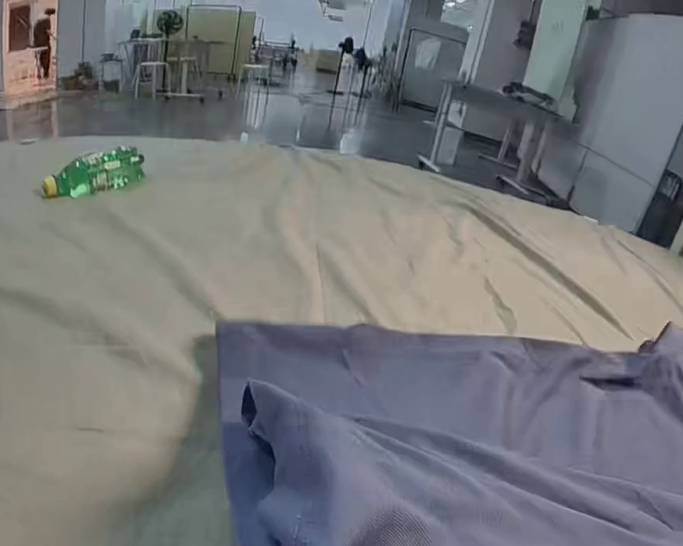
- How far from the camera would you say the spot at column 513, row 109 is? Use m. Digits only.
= 3.102
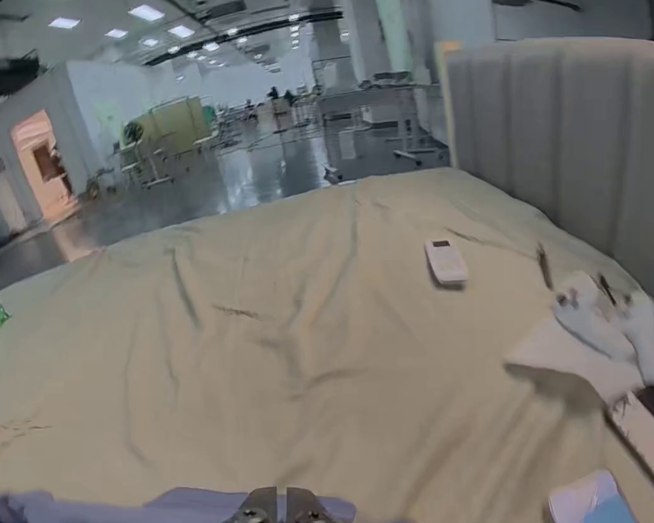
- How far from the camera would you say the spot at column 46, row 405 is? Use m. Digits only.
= 0.380
